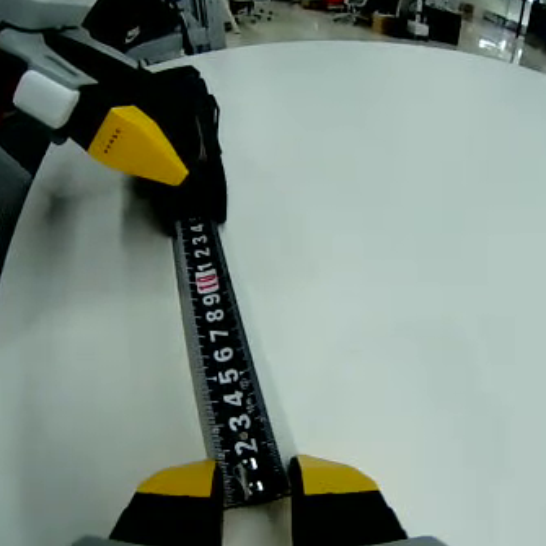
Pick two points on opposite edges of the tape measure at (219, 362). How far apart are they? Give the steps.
True span ≈ 2.5 cm
Edges: (191, 370), (250, 354)
Span in pixels = √((250 - 191)² + (370 - 354)²) = 61 px
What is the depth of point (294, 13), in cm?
360.5
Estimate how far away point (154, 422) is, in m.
0.138
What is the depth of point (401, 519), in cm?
10.8
